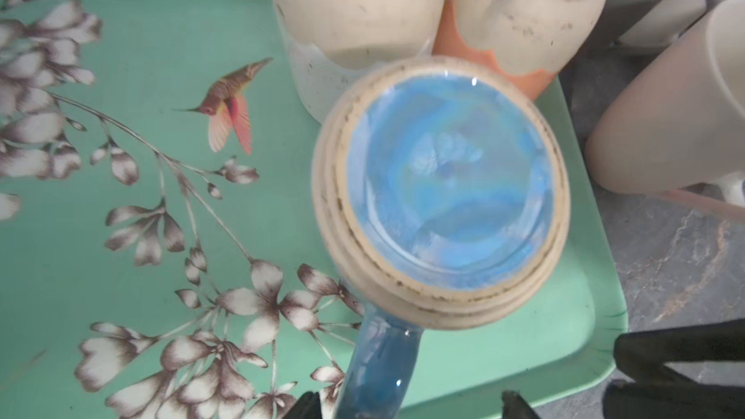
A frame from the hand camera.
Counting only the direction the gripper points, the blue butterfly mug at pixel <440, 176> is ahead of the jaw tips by 1.0in.
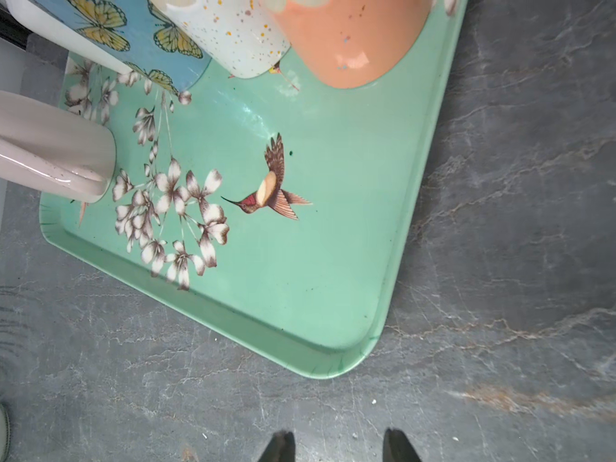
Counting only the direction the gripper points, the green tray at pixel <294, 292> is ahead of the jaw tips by 4.7in.
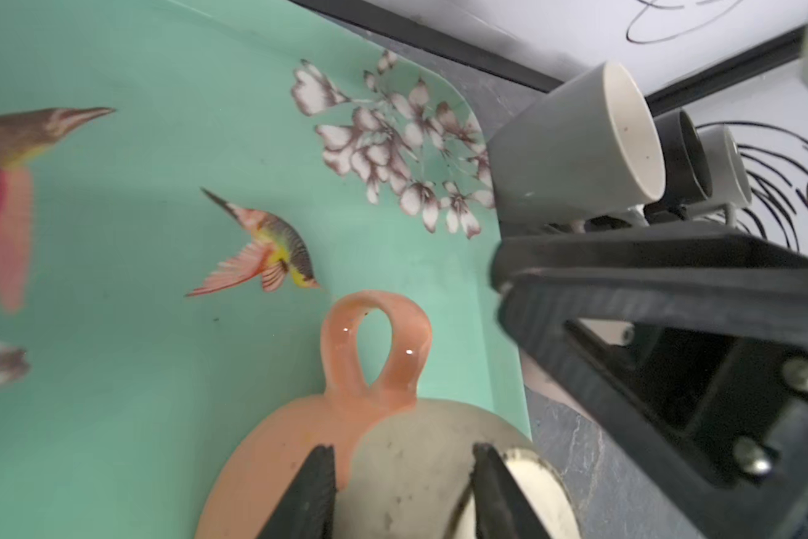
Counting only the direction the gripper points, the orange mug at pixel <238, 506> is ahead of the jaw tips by 0.6in.
